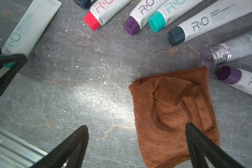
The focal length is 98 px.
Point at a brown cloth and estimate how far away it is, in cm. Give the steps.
Location: (169, 108)
Edges: (135, 126), (214, 112)
Apparent span = sqrt((214 - 135)^2 + (126 - 112)^2) = 80 px
True span: about 14.6 cm
Depth = focal length * true span / apparent span = 98 * 14.6 / 80 = 17.9 cm
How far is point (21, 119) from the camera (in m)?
0.242
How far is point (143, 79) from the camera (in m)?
0.203
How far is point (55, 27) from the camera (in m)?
0.216
